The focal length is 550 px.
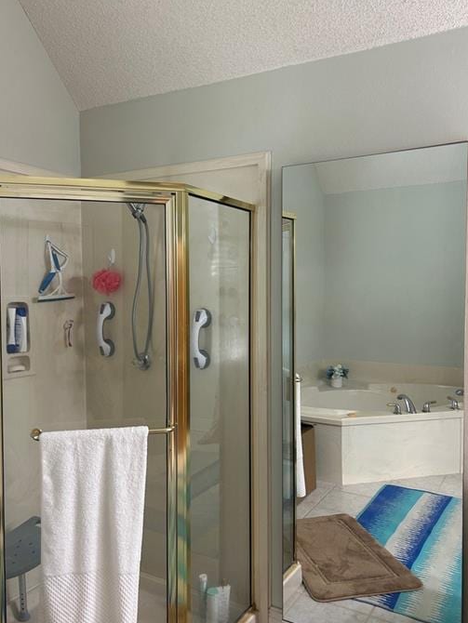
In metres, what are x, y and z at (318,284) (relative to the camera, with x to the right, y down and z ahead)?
(0.33, -0.10, 2.14)

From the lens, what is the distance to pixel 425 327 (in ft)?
6.37

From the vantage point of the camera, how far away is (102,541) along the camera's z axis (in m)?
1.75

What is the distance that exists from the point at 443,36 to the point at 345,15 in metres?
0.34

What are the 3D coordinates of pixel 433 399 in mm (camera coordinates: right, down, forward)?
(693, 306, 1941)

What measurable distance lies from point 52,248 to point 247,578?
157 cm

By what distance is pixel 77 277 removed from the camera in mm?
1770

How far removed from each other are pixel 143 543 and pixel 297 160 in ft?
4.96

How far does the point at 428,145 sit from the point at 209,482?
4.75ft

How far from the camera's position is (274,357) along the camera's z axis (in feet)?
7.47

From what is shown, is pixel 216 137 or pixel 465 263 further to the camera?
pixel 216 137

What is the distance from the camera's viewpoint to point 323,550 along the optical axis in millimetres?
2156

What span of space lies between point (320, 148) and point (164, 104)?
2.55ft

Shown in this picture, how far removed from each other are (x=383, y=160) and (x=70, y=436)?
4.66 feet

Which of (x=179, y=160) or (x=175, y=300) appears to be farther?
(x=179, y=160)

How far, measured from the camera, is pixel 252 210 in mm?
2263

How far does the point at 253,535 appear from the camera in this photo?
2.32 metres

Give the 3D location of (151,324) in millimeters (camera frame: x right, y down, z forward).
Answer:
(-275, 42, 1830)

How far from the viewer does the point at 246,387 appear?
228 centimetres

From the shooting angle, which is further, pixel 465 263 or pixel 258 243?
pixel 258 243

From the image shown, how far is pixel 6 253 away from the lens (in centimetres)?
169
